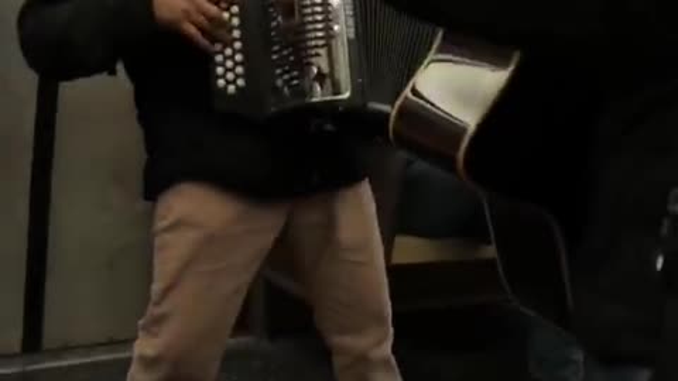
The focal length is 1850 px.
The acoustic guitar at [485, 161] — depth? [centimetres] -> Roughly 283.4 cm from the viewpoint.
